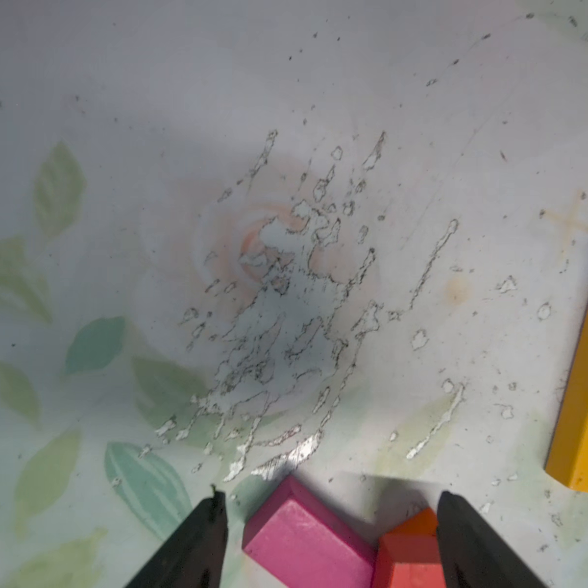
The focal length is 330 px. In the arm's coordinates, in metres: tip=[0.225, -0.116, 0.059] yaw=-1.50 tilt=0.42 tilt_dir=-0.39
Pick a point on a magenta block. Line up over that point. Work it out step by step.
Magenta block: at (304, 540)
Spot straight below the gripper: (311, 426)
Gap right in the picture ≈ -0.006 m
Gap up in the picture ≈ -0.038 m
Picture right, in the arm's axes = (cos(yaw), sin(yaw)) = (cos(-1.50), sin(-1.50)) = (0.071, -0.997)
Picture up, in the arm's axes = (-sin(yaw), cos(yaw)) = (0.997, 0.071)
Move = gap right × picture right + gap up × picture up = -0.006 × (0.071, -0.997) + (-0.038) × (0.997, 0.071) = (-0.038, 0.003) m
Goal = tip + move = (0.225, -0.116) + (-0.038, 0.003) = (0.187, -0.113) m
Distance to move = √((-0.038)² + 0.003²) = 0.038 m
Lined up before moving (within 0.02 m)? 0.038 ≥ 0.02, so no
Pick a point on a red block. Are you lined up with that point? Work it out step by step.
Red block: at (406, 559)
Spot straight below the gripper: (311, 426)
Gap right in the picture ≈ 0.034 m
Gap up in the picture ≈ -0.044 m
Picture right, in the arm's axes = (cos(yaw), sin(yaw)) = (cos(-1.50), sin(-1.50)) = (0.071, -0.997)
Picture up, in the arm's axes = (-sin(yaw), cos(yaw)) = (0.997, 0.071)
Move = gap right × picture right + gap up × picture up = 0.034 × (0.071, -0.997) + (-0.044) × (0.997, 0.071) = (-0.041, -0.037) m
Goal = tip + move = (0.225, -0.116) + (-0.041, -0.037) = (0.184, -0.153) m
Distance to move = √((-0.041)² + (-0.037)²) = 0.055 m
Lined up (within 0.02 m)? 0.055 ≥ 0.02, so no
